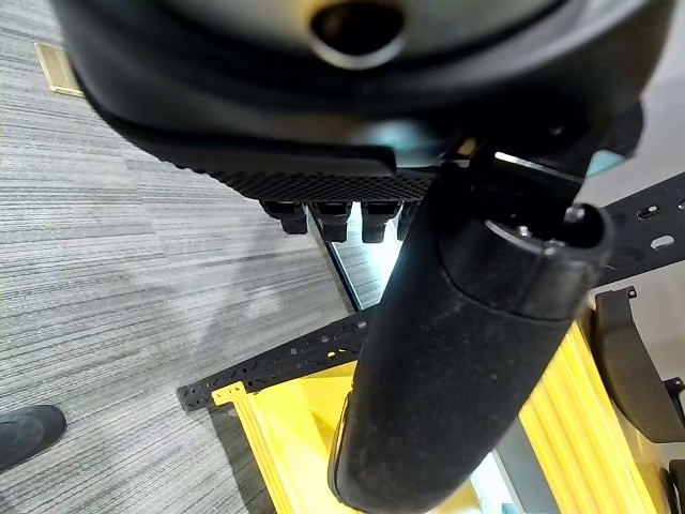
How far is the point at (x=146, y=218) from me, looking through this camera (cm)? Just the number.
65.2
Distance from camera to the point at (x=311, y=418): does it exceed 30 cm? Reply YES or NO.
YES.
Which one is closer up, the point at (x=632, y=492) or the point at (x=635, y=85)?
point at (x=635, y=85)
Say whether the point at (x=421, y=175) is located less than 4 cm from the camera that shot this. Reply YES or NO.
NO.
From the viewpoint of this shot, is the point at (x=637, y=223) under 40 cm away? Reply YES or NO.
YES.
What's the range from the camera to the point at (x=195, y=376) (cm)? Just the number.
61.1
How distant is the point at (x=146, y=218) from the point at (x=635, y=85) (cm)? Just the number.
77.0
